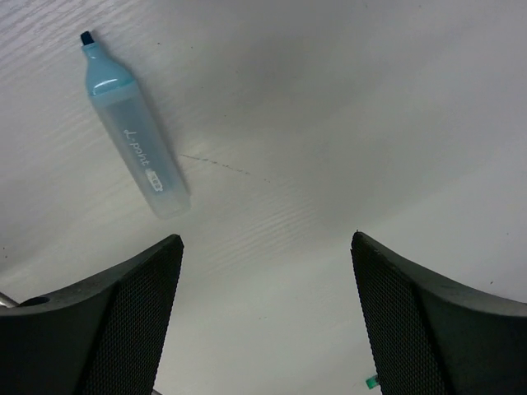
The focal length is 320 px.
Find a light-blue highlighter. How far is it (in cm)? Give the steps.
Position in the image: (114, 92)
Opposite edges: (84, 32), (175, 215)
Apparent span = √((175 - 84)² + (215 - 32)²) = 204 px
Physical span ≈ 10.5 cm
Distance from the camera = focal length × physical span / apparent span = 320 × 10.5 / 204 = 16.5 cm
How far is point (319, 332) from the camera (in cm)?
31.5
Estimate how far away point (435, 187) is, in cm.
24.8
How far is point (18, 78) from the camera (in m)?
0.151
